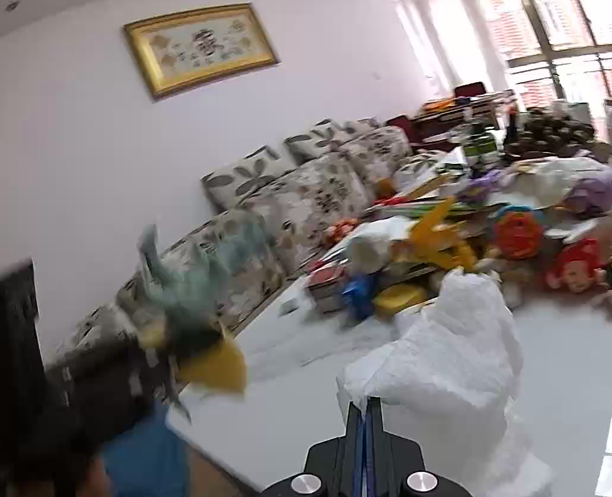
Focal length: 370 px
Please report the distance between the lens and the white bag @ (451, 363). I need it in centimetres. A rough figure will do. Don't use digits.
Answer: thirteen centimetres
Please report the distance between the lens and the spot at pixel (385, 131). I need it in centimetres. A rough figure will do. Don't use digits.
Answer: two hundred seventy-five centimetres
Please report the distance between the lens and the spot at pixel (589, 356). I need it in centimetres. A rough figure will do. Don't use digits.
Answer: twenty-four centimetres
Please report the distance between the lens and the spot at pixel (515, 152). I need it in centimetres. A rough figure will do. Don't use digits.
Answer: sixty-nine centimetres
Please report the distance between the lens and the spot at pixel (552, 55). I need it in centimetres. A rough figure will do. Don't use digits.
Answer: three hundred thirty-one centimetres
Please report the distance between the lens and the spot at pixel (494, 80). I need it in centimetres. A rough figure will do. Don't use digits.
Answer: three hundred eighty-one centimetres
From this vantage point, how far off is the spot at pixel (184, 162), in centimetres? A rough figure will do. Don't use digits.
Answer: one hundred eighty-eight centimetres
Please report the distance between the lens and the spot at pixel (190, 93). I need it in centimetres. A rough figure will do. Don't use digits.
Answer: one hundred ninety-three centimetres
